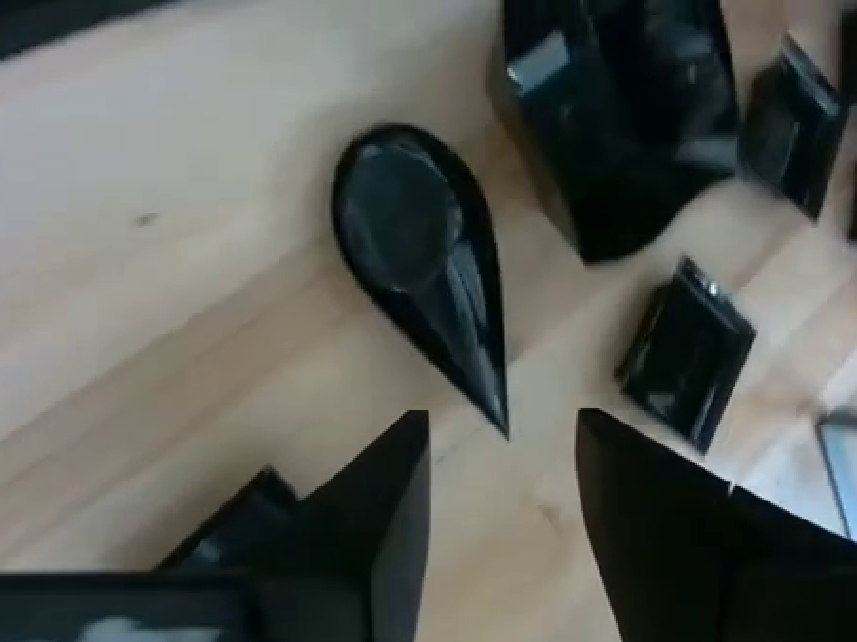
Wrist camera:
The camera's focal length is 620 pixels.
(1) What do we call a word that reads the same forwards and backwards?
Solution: A word that reads the same in both directions is called a palindrome.
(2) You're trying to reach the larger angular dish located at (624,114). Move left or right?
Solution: right
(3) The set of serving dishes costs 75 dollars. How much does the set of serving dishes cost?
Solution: 75 dollars
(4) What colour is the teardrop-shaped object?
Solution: glossy black
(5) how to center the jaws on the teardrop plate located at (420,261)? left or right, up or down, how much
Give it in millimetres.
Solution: left by 22 / up by 14
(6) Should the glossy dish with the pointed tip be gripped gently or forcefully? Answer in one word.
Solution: Gently
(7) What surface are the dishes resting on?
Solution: a light wooden surface
